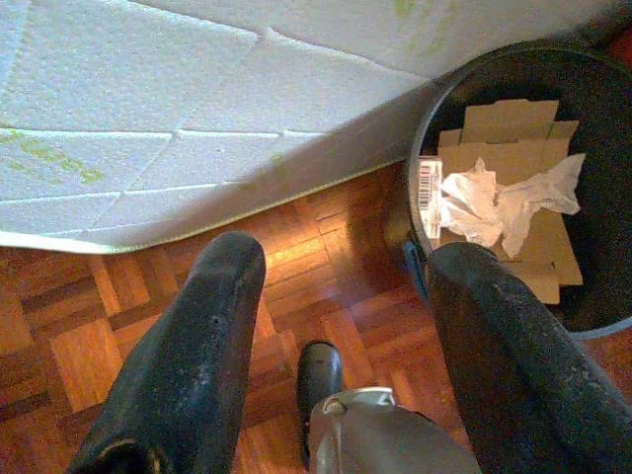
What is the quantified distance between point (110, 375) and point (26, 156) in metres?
0.52

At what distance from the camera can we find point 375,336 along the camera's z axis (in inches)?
25.55

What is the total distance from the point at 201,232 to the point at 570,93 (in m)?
0.55

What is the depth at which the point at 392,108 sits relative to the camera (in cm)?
40.0

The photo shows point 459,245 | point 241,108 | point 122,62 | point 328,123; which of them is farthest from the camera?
point 328,123

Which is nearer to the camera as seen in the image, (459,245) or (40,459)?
(459,245)

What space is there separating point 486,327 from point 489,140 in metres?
0.49

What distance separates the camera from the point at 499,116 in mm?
469

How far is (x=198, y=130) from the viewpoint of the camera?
28.0 cm

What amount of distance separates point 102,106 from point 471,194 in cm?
44.2

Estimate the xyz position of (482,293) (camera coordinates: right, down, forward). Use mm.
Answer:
(32, 10, 76)

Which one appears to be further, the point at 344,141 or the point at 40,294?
the point at 40,294

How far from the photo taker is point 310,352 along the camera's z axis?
62.6 cm

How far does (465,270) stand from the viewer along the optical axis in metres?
0.09

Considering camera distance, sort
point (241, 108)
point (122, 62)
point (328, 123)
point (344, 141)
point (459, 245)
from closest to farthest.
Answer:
point (459, 245)
point (122, 62)
point (241, 108)
point (328, 123)
point (344, 141)

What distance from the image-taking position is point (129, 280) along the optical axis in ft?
2.16

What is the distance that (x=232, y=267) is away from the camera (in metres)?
0.08

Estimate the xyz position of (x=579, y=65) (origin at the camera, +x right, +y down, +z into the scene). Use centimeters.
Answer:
(27.1, -17.9, 40.6)

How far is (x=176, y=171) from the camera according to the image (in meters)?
0.34

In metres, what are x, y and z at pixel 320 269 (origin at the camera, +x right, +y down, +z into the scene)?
(0.006, 0.050, 0.660)

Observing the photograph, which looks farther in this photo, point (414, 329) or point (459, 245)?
point (414, 329)

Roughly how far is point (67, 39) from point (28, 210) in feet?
0.67

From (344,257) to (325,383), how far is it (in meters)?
0.20
